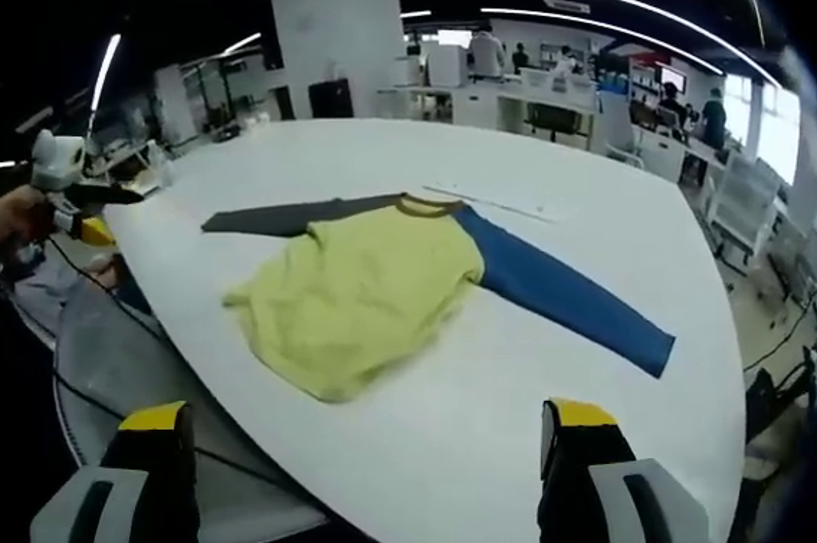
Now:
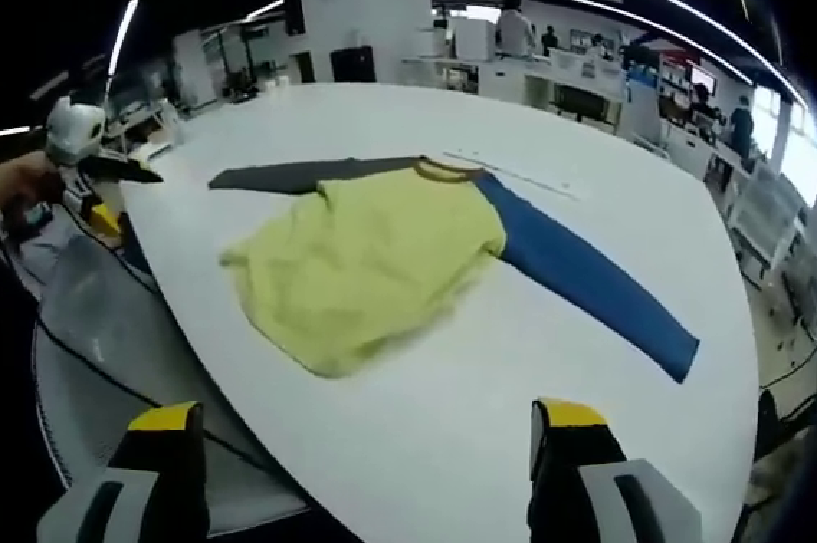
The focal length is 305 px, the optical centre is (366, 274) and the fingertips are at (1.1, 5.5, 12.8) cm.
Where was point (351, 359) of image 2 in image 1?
[353, 384]
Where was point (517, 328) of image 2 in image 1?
[500, 347]
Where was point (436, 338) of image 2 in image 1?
[428, 362]
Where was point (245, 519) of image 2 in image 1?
[261, 533]
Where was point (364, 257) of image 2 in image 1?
[356, 294]
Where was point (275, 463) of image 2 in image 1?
[287, 476]
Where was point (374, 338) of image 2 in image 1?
[372, 365]
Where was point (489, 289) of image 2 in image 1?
[472, 314]
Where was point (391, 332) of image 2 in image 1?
[387, 360]
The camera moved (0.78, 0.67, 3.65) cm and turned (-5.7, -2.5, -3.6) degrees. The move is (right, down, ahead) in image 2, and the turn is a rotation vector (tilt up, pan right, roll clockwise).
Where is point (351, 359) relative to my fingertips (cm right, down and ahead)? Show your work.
In image 1: (353, 384)
Lens distortion: too large to triangulate
Depth ≈ 28.2 cm
Right of the camera ≈ -1.4 cm
Down from the camera ≈ 8.1 cm
Offset = (right, down, depth) - fingertips = (-1.4, 8.1, 28.2) - (1.1, 5.5, 12.8) = (-2.5, 2.6, 15.4) cm
Is that point where the fingertips would close? no
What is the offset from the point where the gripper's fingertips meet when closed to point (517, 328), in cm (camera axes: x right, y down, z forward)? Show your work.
In image 1: (500, 347)
Lens distortion: too large to triangulate
Depth ≈ 28.3 cm
Right of the camera ≈ 15.5 cm
Down from the camera ≈ 5.6 cm
Offset = (right, down, depth) - fingertips = (15.5, 5.6, 28.3) - (1.1, 5.5, 12.8) = (14.4, 0.1, 15.5) cm
Is that point where the fingertips would close? no
